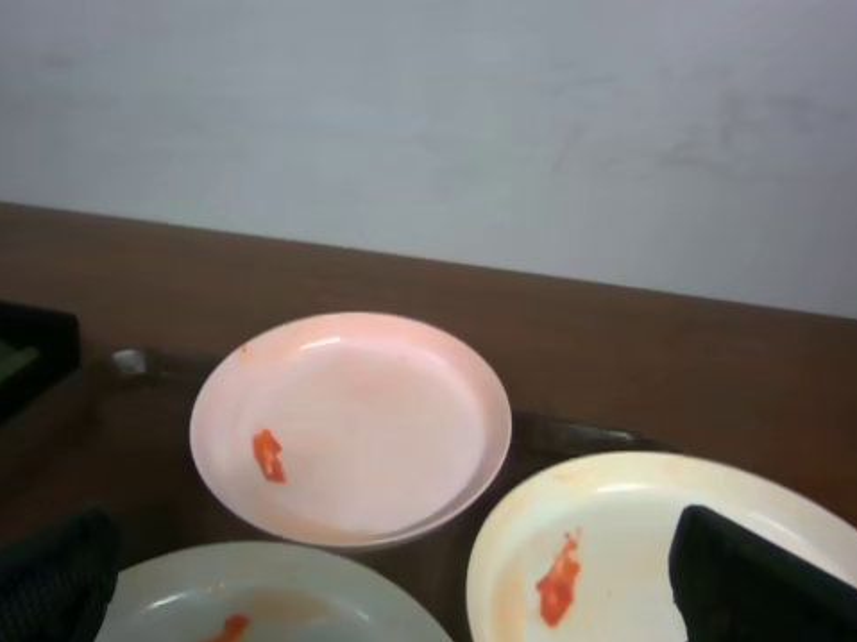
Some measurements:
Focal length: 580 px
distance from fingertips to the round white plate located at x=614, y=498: 252 millimeters
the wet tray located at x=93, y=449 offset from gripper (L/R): 180 millimeters left
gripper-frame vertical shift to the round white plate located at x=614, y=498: 144 millimeters down
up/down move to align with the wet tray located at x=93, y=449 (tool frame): 144 millimeters down
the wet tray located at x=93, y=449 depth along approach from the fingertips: 209 millimeters
